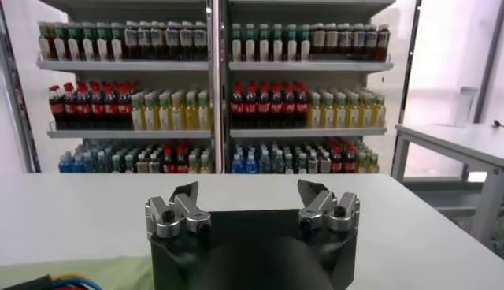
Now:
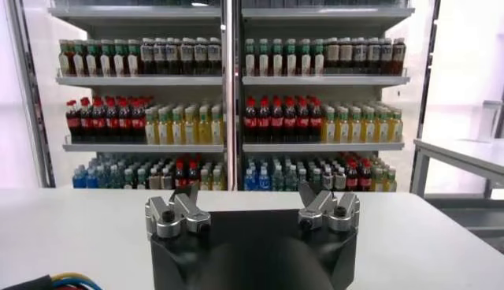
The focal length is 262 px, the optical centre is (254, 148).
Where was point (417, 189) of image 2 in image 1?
[398, 172]
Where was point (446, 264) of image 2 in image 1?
[409, 236]
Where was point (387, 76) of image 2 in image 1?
[371, 62]
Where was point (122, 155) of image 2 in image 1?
[109, 141]
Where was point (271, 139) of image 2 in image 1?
[258, 125]
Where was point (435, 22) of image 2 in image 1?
[418, 8]
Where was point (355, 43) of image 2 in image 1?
[341, 29]
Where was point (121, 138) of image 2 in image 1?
[107, 124]
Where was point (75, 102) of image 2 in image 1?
[58, 88]
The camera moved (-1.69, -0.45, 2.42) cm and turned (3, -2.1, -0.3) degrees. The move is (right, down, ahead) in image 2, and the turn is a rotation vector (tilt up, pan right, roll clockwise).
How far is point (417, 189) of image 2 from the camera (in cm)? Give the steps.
In image 1: (398, 172)
Lens distortion: small
With the camera's turn undone = (398, 172) rotated by (-3, 2.1, 0.3) degrees = (412, 187)
Disparity in x = 412 - 417 = -5 px, too small to triangulate
Estimated depth ~ 126.0 cm
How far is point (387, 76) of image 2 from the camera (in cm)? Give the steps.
In image 1: (371, 62)
Lens distortion: small
With the camera's turn undone = (371, 62) rotated by (-3, 2.1, 0.3) degrees = (381, 76)
Disparity in x = 381 - 387 = -6 px, too small to triangulate
Estimated depth ~ 140.6 cm
